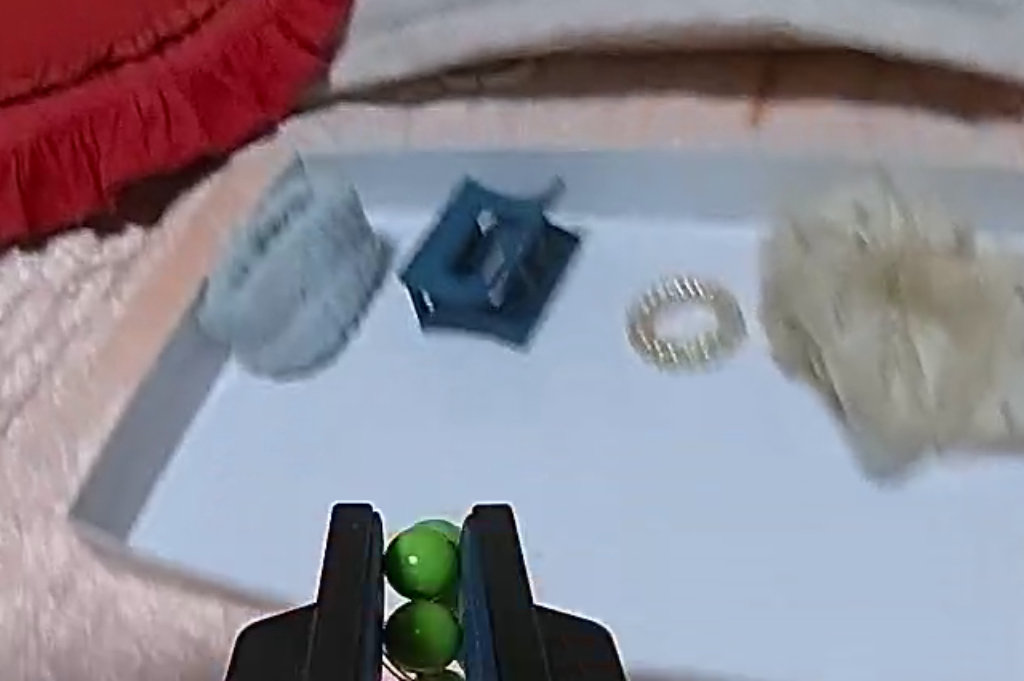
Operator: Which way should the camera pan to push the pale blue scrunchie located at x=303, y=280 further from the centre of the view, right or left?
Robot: right
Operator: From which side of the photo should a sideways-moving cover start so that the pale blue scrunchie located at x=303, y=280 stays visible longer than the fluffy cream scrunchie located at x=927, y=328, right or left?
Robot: right
